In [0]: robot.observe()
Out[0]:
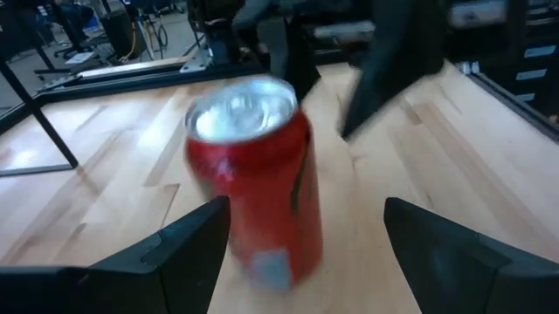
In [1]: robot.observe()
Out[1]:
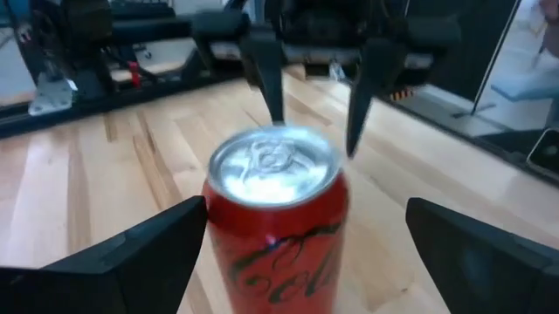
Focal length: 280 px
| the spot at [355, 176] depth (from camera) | 29.1 centimeters. |
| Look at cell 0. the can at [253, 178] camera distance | 12.0 centimeters. |
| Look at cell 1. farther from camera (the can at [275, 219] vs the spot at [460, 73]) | The spot at [460, 73]. |
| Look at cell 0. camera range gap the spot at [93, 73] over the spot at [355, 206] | 37.9 centimeters. |
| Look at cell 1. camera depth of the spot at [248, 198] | 9.7 centimeters. |
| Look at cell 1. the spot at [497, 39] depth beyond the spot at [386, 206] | 190.6 centimeters. |
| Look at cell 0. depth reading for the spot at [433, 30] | 14.7 centimeters. |
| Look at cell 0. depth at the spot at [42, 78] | 361.1 centimeters. |
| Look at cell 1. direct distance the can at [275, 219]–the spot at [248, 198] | 1.2 centimeters. |
